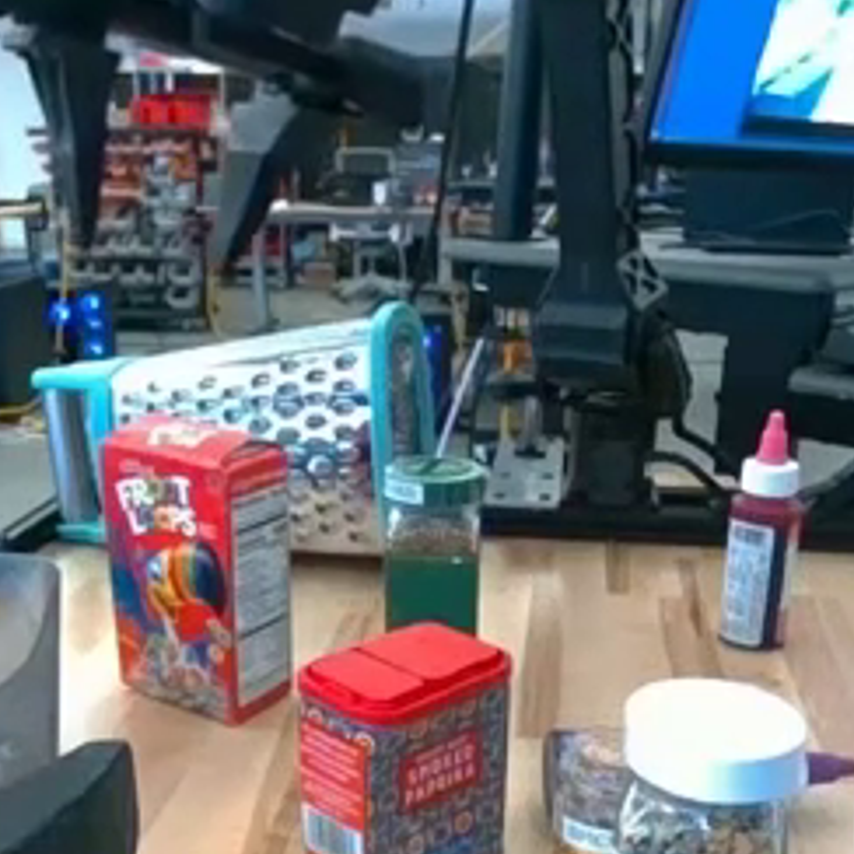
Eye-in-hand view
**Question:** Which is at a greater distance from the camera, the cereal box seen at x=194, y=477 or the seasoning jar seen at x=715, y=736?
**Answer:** the cereal box

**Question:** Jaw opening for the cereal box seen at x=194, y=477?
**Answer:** 85 mm

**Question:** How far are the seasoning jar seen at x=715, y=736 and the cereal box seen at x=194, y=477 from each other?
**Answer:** 277 mm

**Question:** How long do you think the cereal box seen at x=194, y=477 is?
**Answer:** 137 mm

